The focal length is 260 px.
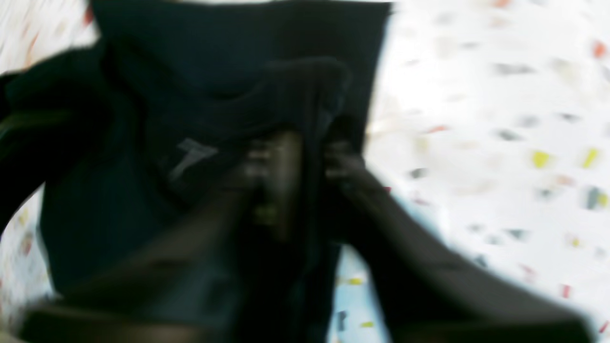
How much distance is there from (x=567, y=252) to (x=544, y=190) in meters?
0.04

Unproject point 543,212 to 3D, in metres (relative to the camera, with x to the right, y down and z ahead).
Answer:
(0.133, 0.023, 0.145)

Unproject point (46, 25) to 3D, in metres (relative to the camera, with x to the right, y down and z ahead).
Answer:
(-0.233, -0.132, 0.230)

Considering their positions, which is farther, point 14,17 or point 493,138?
point 14,17

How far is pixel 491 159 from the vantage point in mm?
149

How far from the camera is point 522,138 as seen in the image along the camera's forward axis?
0.14m

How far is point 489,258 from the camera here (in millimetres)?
153

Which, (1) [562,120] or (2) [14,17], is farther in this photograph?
(2) [14,17]

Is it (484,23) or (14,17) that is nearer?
(484,23)

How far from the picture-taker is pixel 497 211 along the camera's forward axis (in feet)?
0.49

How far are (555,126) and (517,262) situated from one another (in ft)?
0.26

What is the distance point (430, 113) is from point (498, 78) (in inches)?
1.53

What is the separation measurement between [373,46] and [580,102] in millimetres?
113

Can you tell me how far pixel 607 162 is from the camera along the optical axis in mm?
135

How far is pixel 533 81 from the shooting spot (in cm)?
14.1

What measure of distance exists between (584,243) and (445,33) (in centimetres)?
14.0

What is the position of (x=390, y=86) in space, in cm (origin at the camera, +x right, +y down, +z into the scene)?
(5.2, -5.2, 15.9)

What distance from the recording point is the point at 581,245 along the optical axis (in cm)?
14.1

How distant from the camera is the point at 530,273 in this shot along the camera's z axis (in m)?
0.15

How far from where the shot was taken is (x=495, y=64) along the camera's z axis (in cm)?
14.5

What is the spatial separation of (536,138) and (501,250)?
0.07 m
